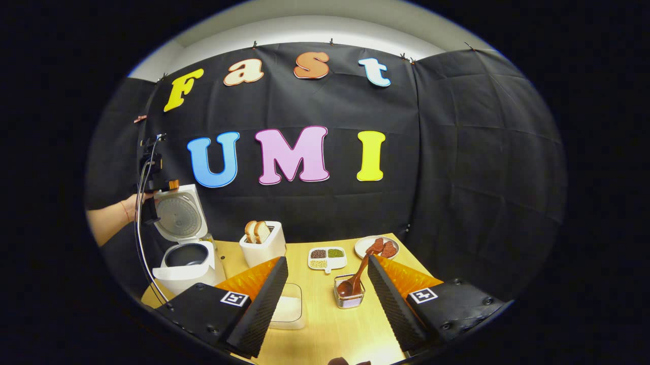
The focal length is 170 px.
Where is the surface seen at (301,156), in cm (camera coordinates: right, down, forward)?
(-11.3, -16.9, 79.2)

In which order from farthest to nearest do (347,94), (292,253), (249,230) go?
1. (347,94)
2. (292,253)
3. (249,230)

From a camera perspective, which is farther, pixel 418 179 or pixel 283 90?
pixel 418 179

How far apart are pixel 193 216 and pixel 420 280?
2.152 ft

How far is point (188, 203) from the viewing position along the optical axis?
423mm

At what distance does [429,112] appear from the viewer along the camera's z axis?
82.5 centimetres

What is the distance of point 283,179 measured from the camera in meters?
0.80

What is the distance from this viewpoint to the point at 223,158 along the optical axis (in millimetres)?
724

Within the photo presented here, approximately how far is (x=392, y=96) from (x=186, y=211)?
123.4cm

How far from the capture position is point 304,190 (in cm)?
82.8

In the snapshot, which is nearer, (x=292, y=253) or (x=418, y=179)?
(x=292, y=253)

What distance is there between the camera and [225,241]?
80.4 cm

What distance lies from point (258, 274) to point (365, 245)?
2.224 ft

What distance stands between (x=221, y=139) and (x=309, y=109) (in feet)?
1.61

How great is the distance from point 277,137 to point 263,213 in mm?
448

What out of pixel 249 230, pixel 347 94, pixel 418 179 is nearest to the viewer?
pixel 249 230

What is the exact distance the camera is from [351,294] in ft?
1.12

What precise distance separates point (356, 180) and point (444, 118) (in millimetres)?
750

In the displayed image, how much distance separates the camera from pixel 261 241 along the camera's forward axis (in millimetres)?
531

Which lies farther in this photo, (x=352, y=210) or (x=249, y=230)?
(x=352, y=210)

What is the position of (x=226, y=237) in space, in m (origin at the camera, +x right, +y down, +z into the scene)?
(-0.585, 0.343, 0.804)

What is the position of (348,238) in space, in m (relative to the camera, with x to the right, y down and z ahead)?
(0.140, 0.345, 0.921)

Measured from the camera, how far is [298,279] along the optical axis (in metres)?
0.51
